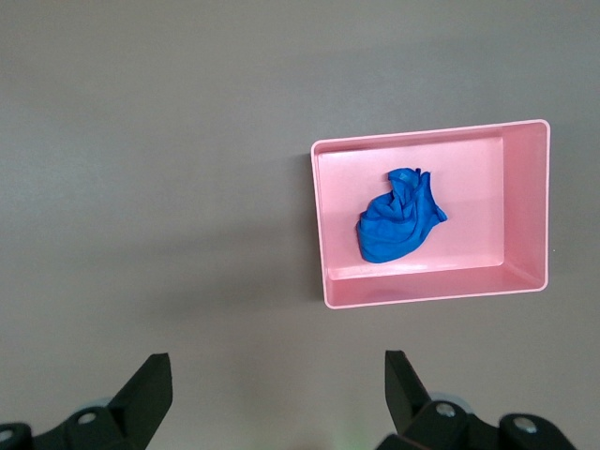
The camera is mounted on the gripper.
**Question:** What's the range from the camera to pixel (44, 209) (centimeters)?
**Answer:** 61.6cm.

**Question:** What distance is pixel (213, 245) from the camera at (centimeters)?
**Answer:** 61.9cm.

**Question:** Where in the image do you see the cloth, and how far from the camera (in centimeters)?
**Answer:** (397, 218), 58.0cm

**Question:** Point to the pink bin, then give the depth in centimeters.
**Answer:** (431, 135), 52.8cm

